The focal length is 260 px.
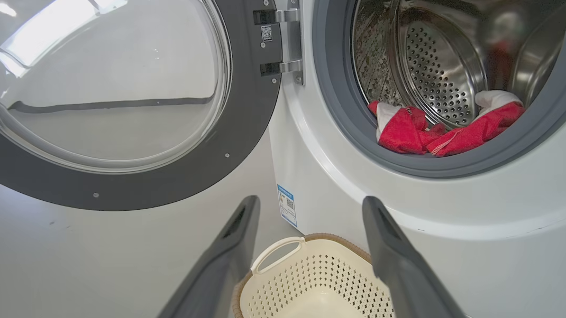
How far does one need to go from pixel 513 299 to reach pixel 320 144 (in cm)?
36.5

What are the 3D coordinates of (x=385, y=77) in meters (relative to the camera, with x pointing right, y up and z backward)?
(0.270, 0.215, -0.682)

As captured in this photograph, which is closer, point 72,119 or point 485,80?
point 72,119

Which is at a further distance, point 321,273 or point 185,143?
point 321,273

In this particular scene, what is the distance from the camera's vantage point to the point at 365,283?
45.0cm

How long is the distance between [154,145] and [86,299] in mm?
424

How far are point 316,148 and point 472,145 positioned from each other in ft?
0.853

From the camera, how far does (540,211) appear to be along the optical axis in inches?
9.39

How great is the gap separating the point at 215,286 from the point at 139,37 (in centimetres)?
39.0

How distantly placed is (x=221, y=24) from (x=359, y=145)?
270 millimetres

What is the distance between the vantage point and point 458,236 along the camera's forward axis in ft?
1.017

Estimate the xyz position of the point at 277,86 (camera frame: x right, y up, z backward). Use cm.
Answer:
(-1.0, 12.4, -46.1)

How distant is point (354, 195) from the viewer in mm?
449

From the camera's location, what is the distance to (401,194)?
383 millimetres

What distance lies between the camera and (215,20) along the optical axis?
1.247 feet

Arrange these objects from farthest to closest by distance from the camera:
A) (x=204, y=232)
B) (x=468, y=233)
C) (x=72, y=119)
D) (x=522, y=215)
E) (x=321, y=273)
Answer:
(x=204, y=232) > (x=321, y=273) > (x=72, y=119) > (x=468, y=233) > (x=522, y=215)

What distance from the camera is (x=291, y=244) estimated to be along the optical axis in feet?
1.593

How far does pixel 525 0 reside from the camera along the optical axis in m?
0.448

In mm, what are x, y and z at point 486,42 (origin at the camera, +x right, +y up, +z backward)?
(429, 248, -526)

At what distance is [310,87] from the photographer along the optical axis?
1.537 ft

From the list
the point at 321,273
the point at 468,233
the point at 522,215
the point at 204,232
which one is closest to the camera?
the point at 522,215

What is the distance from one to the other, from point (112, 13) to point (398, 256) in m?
0.413
